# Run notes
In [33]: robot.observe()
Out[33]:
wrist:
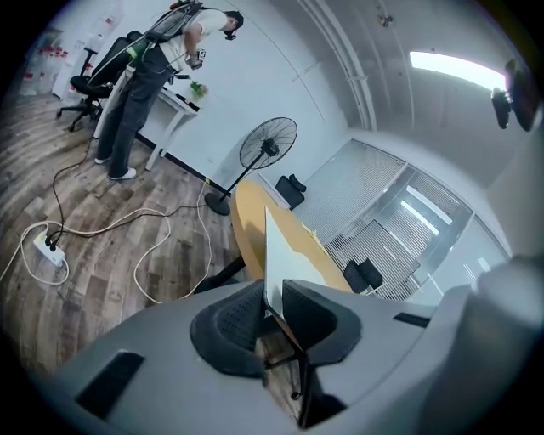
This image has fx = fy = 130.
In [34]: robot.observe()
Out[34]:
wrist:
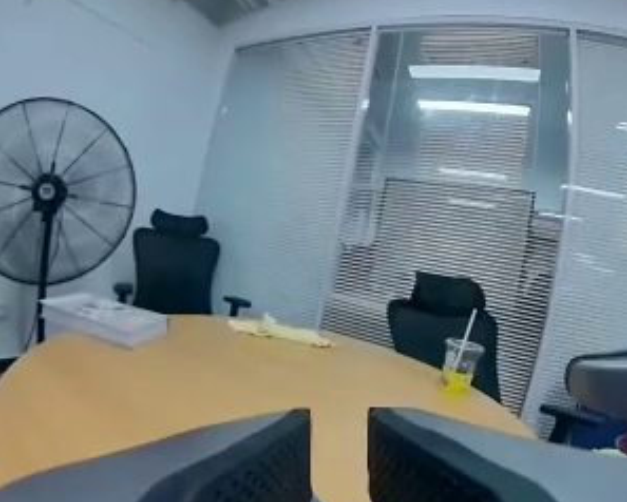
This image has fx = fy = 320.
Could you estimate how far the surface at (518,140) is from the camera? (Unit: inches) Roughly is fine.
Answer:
51
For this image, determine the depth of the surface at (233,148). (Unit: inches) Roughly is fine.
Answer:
80
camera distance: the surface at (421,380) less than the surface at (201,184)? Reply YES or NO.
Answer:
YES
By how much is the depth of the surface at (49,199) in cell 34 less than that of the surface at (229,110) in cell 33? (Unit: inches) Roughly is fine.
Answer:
7
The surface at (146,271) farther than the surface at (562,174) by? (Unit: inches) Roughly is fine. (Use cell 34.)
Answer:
18
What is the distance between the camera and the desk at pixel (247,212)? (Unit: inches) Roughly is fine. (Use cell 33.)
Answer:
12
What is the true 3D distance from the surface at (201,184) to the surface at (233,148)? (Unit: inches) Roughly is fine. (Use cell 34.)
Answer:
13
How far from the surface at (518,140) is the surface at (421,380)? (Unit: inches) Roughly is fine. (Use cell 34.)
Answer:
49
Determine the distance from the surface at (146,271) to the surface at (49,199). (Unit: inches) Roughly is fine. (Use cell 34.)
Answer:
26
